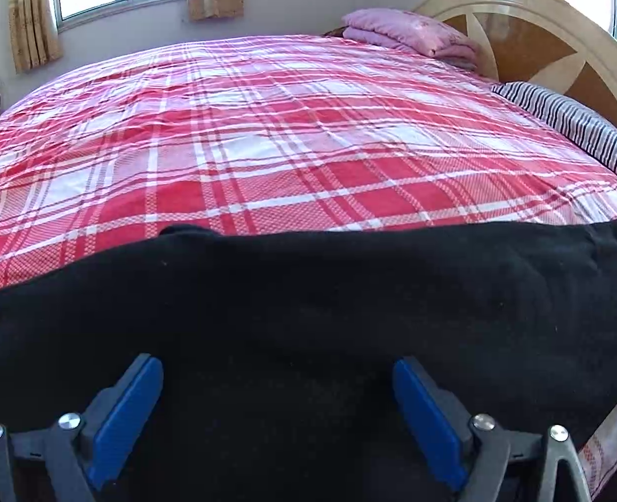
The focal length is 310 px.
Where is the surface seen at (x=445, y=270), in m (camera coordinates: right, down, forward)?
(0.069, 0.009, 0.142)

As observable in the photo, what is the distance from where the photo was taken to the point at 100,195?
178 millimetres

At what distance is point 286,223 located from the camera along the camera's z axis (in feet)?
0.573

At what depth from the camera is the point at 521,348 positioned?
0.120 metres

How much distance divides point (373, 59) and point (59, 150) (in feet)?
2.401

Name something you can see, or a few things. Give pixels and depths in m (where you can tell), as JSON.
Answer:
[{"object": "striped pillow", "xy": [582, 128]}, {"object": "rounded headboard", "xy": [557, 38]}, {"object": "folded pink blanket", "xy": [409, 34], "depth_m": 0.912}]

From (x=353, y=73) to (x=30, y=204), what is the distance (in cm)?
53.3

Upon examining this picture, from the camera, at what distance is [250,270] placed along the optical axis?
0.125m

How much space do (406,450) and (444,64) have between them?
115.1 cm

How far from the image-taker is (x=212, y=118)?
11.20 inches

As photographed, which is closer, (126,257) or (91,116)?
(126,257)

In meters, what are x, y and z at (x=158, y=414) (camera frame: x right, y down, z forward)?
(-0.053, 0.058, 0.088)

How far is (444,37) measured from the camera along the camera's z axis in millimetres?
883

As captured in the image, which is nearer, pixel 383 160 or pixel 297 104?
pixel 383 160

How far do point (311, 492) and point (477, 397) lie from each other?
0.253ft

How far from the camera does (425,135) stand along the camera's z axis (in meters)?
0.294

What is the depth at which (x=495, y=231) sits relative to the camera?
172 millimetres

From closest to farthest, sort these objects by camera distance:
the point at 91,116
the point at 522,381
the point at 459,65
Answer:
the point at 522,381 → the point at 91,116 → the point at 459,65
